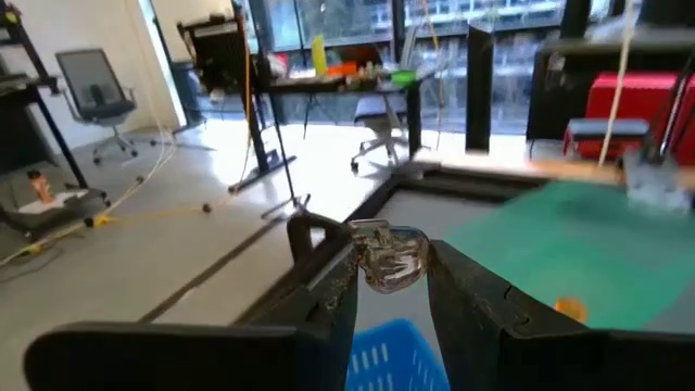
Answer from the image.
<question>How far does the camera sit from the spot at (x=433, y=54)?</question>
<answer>Roughly 3.0 metres.</answer>
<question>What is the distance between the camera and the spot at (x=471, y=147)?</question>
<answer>Roughly 2.1 metres.</answer>
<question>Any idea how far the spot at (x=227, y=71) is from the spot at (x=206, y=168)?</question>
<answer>Roughly 1.3 metres.</answer>
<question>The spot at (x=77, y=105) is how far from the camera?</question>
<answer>Roughly 3.4 metres.</answer>
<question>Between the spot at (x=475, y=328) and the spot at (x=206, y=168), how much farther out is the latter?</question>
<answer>Roughly 3.1 metres.</answer>
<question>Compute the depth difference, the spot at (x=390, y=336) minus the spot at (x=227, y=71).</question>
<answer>Roughly -1.9 metres.</answer>
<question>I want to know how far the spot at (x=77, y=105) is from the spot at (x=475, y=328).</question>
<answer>Roughly 4.3 metres.</answer>
